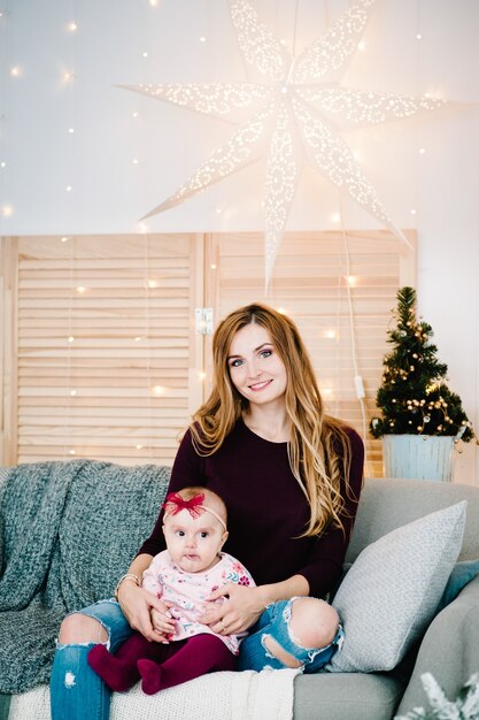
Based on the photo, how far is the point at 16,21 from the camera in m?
3.72

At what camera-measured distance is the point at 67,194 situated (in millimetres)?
3641

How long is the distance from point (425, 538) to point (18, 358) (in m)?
2.27

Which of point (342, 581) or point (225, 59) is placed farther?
point (225, 59)

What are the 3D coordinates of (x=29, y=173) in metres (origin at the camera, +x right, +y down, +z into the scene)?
(-0.89, -0.79, 3.67)

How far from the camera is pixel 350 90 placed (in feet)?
10.7

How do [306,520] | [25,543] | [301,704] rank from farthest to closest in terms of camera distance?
[25,543] > [306,520] > [301,704]

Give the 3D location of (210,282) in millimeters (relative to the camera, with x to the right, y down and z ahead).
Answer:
(-116, -313, 3508)

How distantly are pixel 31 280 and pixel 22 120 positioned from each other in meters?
0.69

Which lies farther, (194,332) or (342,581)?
(194,332)

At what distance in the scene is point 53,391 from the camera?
361 centimetres

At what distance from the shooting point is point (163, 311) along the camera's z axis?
355 cm

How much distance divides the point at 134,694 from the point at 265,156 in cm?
227

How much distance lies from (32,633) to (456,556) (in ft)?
3.39

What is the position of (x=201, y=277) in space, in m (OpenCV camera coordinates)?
(-0.15, -0.33, 3.51)

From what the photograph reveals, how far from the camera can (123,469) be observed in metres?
2.63

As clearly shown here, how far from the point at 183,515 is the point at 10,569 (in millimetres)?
818

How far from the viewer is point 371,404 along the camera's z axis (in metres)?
3.39

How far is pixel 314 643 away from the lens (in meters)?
1.76

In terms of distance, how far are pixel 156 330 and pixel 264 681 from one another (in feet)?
6.59

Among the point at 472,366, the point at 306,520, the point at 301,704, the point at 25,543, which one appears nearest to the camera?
the point at 301,704

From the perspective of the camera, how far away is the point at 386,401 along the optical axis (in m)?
2.95
